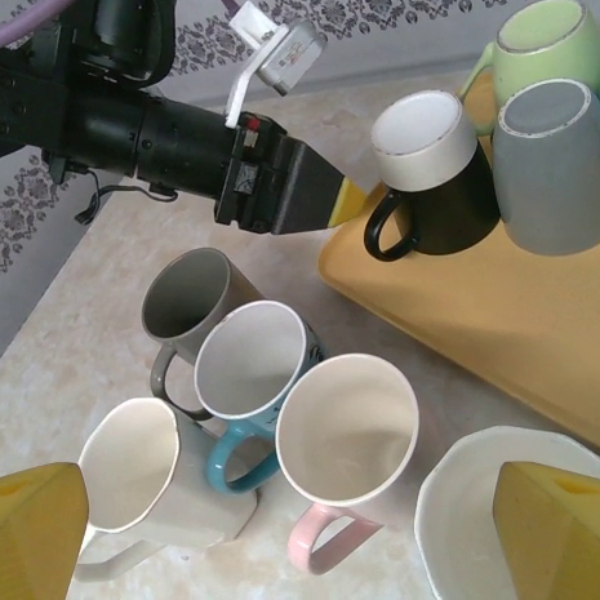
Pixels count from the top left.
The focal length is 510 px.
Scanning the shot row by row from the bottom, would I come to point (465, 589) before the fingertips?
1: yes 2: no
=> 1
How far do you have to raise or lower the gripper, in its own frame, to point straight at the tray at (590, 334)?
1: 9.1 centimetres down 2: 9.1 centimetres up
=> 1
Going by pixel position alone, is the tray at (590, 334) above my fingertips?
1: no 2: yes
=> 2
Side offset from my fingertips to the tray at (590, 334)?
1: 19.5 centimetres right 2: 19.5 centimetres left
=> 1
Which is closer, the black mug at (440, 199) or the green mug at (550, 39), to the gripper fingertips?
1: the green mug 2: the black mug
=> 2
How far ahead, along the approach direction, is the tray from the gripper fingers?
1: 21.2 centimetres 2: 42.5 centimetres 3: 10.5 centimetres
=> 1
